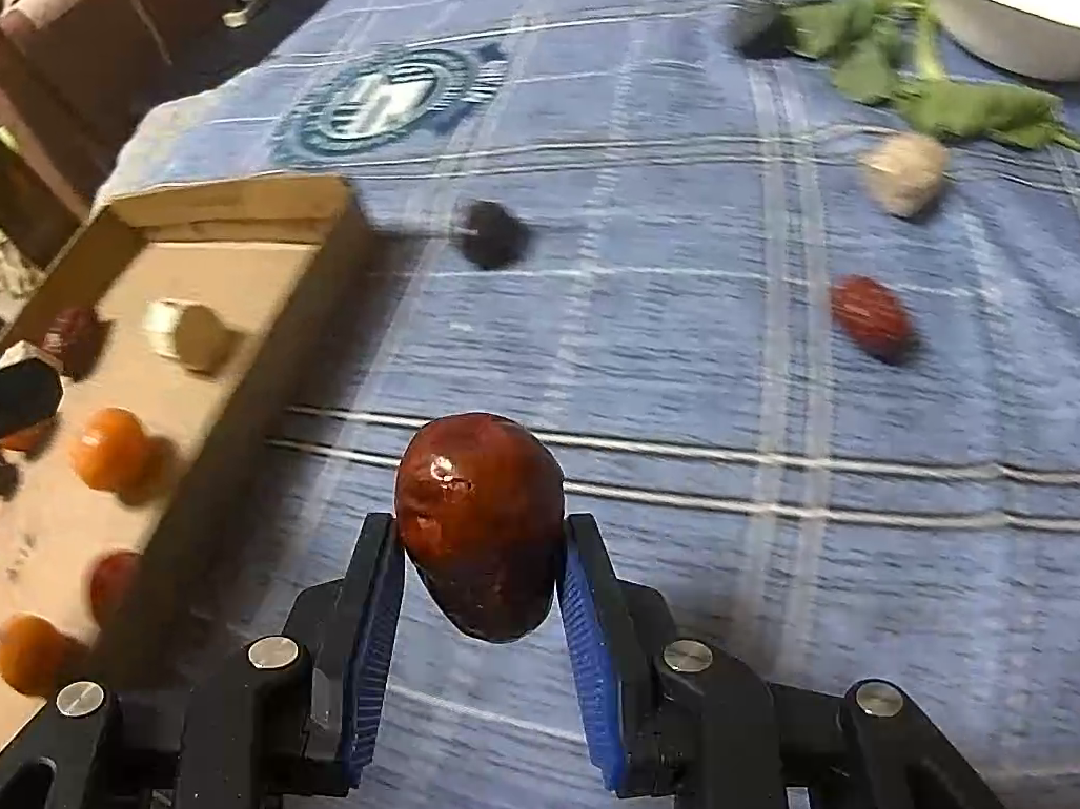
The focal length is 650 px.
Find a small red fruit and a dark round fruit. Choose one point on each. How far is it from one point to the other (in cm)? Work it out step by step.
Small red fruit: at (871, 315), depth: about 16.7 cm
Dark round fruit: at (479, 491), depth: about 10.2 cm
Gap across the image: about 12.4 cm
Depth gap = 16.7 - 10.2 = 6.5 cm
Straight-line distance = sqrt(gap across the image^2 + depth gap^2) = sqrt(12.4^2 + 6.5^2) = 14.0 cm
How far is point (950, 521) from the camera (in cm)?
13.8
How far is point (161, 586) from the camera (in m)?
0.186
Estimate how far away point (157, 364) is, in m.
0.280
